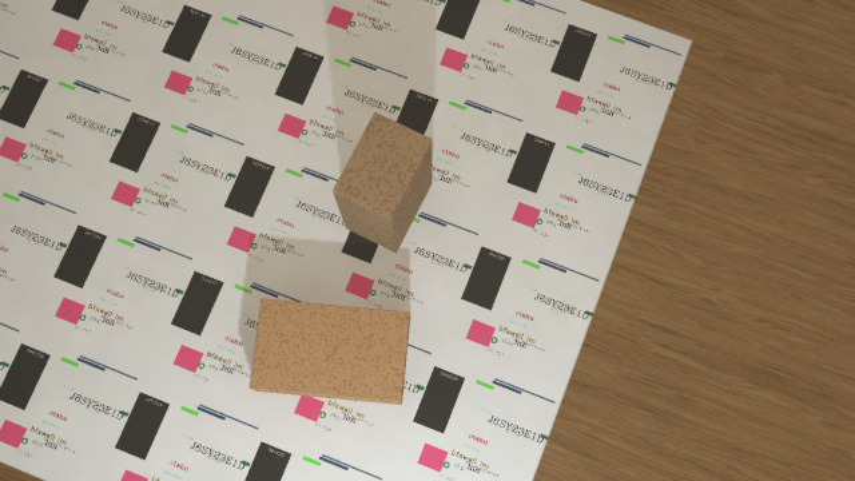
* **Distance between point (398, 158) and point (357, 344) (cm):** 23 centimeters
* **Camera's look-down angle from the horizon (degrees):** 78°
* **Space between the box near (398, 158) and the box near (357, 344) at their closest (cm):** 8 centimeters
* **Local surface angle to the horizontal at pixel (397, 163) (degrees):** 0°
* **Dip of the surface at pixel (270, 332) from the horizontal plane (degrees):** 0°
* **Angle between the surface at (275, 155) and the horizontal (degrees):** 0°
